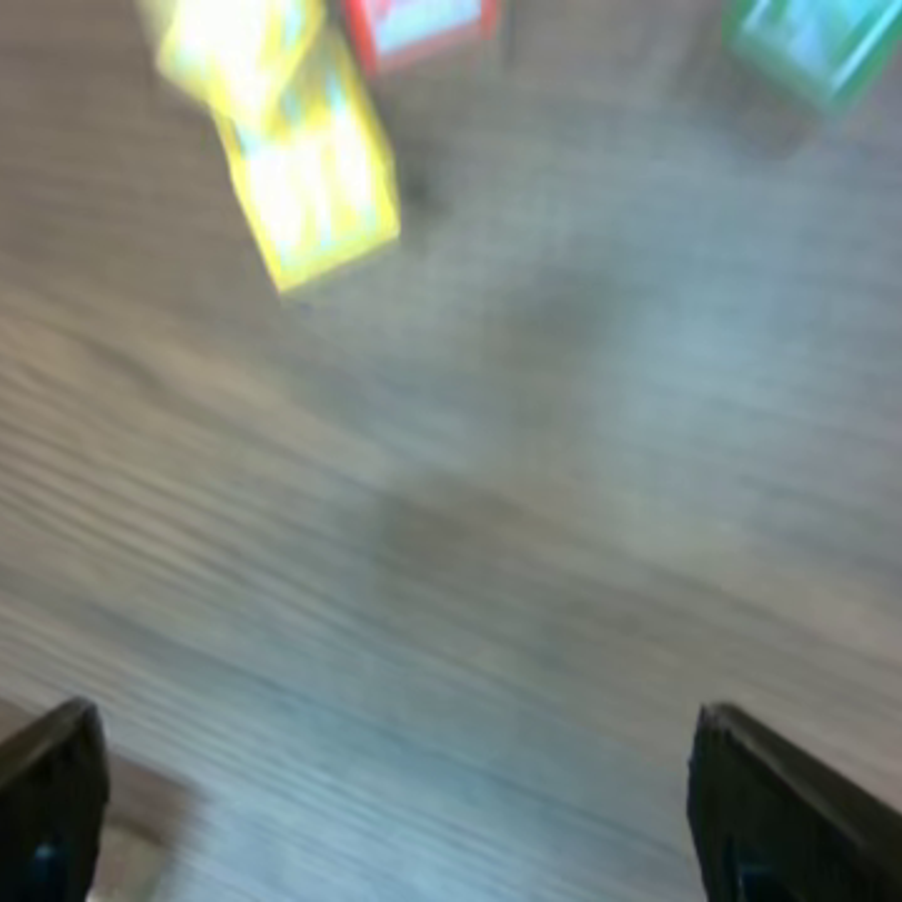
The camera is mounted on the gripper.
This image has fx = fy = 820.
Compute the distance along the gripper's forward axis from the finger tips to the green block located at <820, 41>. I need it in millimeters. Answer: Still 96 mm.
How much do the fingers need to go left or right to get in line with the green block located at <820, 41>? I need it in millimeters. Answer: From here, 79 mm right.
